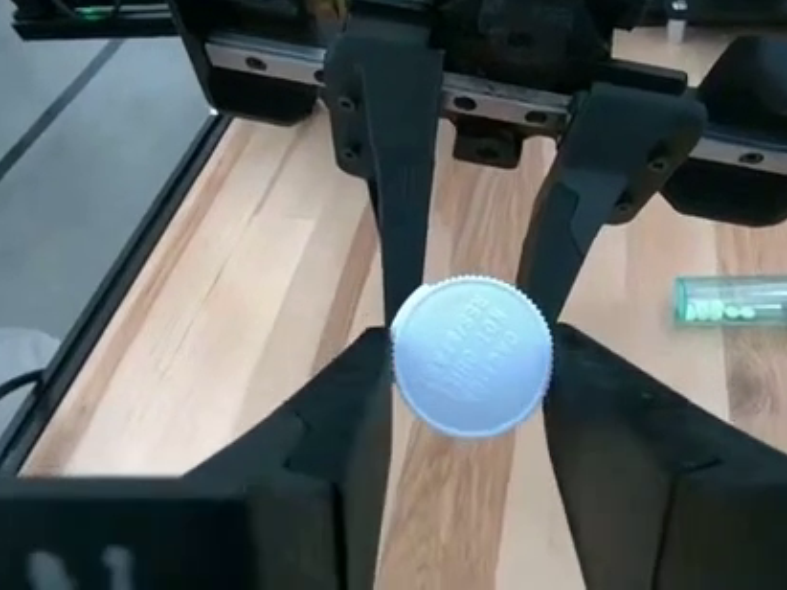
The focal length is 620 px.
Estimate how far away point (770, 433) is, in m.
0.253
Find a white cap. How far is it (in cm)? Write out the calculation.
Position in the image: (470, 330)
Opposite edges: (466, 276), (479, 436)
Size in pixels = √((479 − 466)² + (436 − 276)²) = 161 px
Physical size ≈ 2.5 cm
Distance = focal length × physical size ÷ size in pixels = 620 × 2.5 ÷ 161 = 9.6 cm
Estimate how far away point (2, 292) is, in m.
1.572
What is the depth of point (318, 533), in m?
0.060
